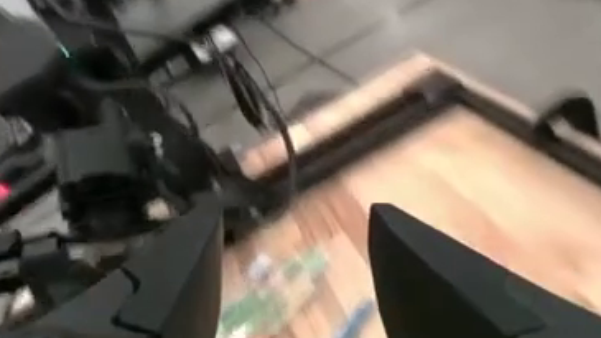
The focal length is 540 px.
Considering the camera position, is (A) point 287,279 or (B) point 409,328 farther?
(A) point 287,279

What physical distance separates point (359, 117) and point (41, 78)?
20.32 inches

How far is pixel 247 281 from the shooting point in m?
0.633

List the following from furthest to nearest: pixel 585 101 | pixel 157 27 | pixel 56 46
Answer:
pixel 157 27 → pixel 585 101 → pixel 56 46

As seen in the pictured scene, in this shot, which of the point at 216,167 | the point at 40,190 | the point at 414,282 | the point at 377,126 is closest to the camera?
the point at 414,282

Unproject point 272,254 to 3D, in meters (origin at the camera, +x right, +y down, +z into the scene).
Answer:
(-0.036, 0.103, 0.655)

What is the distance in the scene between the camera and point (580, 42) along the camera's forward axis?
2.290m

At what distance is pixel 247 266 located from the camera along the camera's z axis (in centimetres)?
65.5

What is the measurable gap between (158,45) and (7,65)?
2.618 feet

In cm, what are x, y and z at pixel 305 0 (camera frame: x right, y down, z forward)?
(3.4, -132.6, 416.1)

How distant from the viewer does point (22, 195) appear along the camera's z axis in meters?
0.985

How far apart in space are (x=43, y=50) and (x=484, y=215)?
17.61 inches

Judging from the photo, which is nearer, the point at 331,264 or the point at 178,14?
the point at 331,264

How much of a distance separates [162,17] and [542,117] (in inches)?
37.42

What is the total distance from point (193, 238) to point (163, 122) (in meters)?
0.552

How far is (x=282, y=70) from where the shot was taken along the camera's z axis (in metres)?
3.276

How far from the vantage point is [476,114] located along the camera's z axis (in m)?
0.706

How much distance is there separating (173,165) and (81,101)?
0.899 ft

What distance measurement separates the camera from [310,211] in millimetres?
691

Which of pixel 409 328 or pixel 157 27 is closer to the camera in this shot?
pixel 409 328

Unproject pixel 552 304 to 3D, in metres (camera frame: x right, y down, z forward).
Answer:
(0.030, 0.016, 0.069)

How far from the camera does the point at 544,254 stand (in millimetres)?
510

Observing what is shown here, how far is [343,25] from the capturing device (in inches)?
136.87
